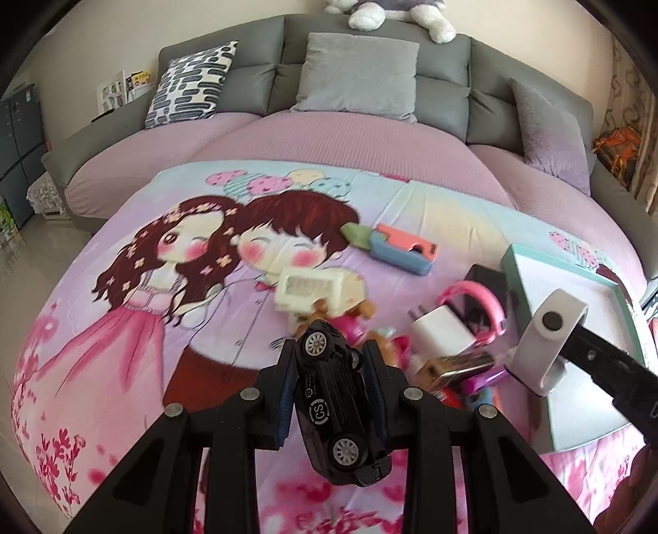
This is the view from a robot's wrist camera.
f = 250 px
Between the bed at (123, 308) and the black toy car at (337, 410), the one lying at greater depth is the bed.
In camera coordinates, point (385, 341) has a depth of 15.7 cm.
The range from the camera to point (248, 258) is 24.5 cm.
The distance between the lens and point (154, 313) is 19.6 cm.
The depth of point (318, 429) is 8.5 cm.
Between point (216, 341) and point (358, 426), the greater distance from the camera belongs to point (216, 341).
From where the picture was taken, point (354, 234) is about 26.1 cm away.
